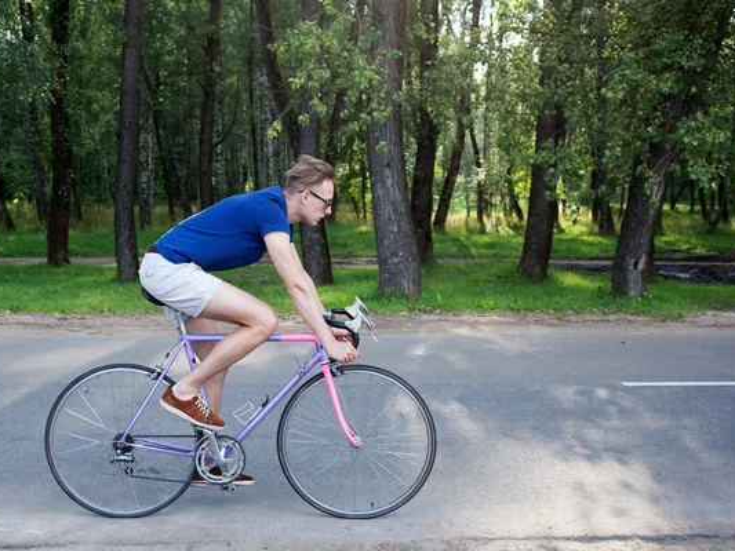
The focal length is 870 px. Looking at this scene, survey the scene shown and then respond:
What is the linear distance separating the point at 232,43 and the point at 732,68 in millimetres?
24695

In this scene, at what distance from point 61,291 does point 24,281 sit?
2.99 meters

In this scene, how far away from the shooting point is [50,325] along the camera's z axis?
1150cm

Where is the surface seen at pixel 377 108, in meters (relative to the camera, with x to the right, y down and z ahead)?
(0.15, -2.64, 13.79)

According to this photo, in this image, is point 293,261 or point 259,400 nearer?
point 293,261

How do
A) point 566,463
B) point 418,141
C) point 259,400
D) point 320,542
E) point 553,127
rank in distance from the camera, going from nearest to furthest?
point 320,542 < point 566,463 < point 259,400 < point 553,127 < point 418,141

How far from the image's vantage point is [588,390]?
781cm

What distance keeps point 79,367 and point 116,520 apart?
404cm

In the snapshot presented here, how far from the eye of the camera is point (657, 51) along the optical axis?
45.3 ft

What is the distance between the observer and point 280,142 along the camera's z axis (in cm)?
4377

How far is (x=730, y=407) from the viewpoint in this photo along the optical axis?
7.33 meters

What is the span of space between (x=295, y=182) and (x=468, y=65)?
1123cm

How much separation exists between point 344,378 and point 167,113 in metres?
41.0

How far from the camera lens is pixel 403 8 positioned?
54.9 feet

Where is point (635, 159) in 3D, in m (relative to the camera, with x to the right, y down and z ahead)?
(4.56, -1.99, 15.00)

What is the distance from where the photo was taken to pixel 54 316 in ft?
41.0

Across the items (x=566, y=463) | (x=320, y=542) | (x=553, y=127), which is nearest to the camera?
(x=320, y=542)

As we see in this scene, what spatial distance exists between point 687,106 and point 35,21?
50.6ft

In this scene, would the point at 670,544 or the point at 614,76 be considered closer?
the point at 670,544

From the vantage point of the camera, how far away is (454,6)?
29016 mm

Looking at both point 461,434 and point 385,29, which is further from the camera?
point 385,29

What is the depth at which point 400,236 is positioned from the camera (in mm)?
14811

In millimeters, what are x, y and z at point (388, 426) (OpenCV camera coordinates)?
(112, 822, 4757)
